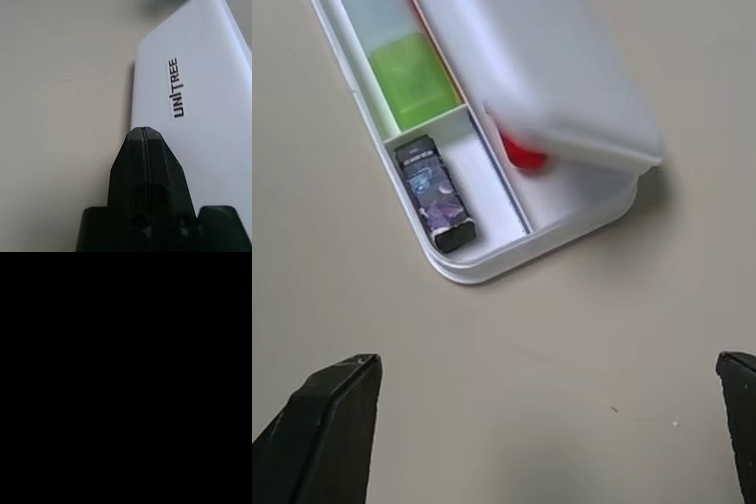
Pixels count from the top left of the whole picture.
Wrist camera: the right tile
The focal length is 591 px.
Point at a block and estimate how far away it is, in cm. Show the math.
Pixel: (434, 192)
Endpoints: (407, 143), (460, 248)
Apparent size = √((460 - 407)² + (248 - 143)²) = 118 px
Real size ≈ 4.5 cm
Depth = focal length · real size / apparent size = 591 · 4.5 / 118 = 22.5 cm
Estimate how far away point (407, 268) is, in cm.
22.1
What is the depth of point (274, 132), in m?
0.24
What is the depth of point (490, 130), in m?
0.23
